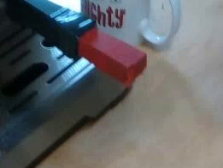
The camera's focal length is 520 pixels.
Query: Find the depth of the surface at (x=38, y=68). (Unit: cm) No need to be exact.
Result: 50 cm
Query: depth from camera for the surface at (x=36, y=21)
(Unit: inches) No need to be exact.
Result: 15 in
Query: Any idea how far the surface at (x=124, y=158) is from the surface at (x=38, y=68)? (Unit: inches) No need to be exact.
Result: 5 in
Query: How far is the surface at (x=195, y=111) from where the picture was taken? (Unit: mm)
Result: 535 mm
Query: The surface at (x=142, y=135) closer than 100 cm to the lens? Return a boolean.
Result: true
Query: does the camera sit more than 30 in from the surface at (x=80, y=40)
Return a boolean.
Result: false
